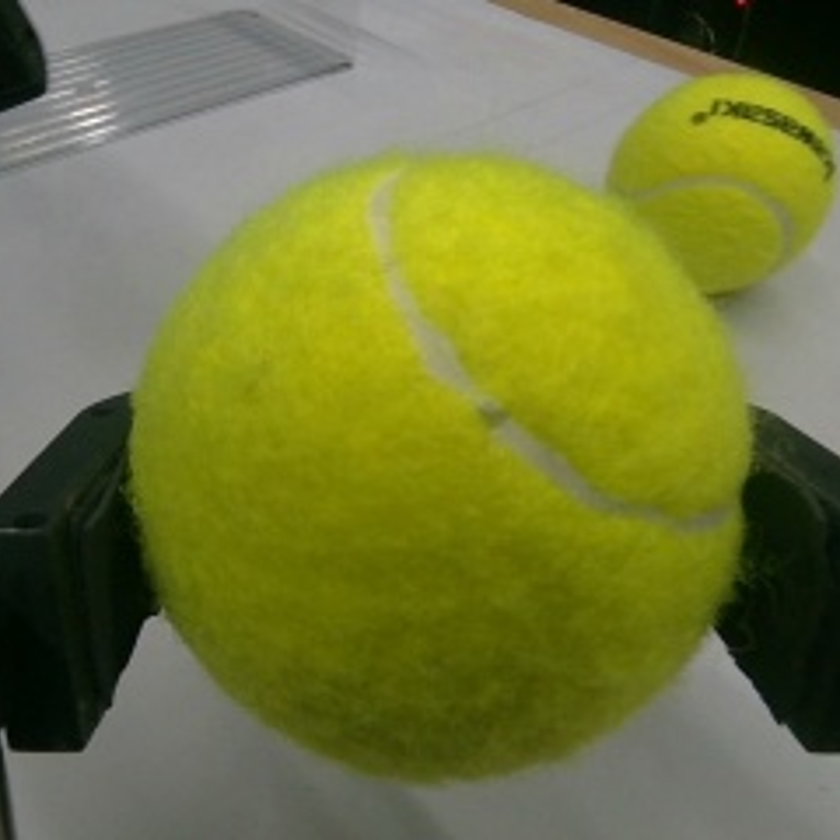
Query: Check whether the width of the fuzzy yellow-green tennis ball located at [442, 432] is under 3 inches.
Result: Yes
